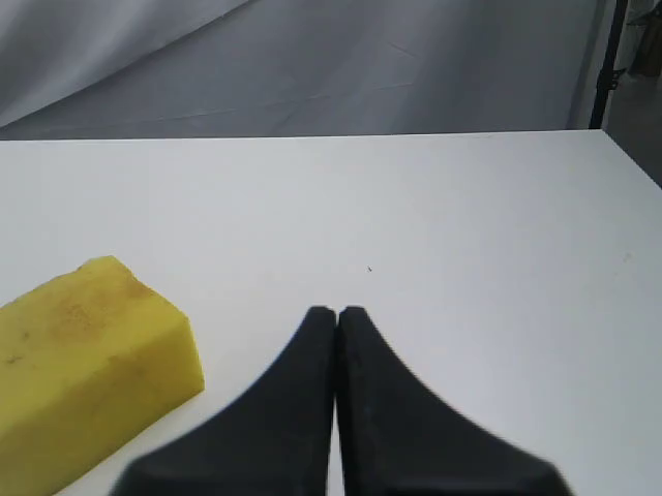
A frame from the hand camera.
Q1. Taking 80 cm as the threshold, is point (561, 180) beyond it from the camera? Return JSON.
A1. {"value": false}

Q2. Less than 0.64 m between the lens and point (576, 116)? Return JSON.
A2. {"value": false}

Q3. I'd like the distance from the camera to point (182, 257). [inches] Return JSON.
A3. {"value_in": 18.1}

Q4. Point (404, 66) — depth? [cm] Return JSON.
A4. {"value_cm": 113.5}

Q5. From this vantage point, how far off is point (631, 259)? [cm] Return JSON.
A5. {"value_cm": 43.4}

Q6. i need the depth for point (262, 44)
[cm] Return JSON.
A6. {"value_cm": 110.9}

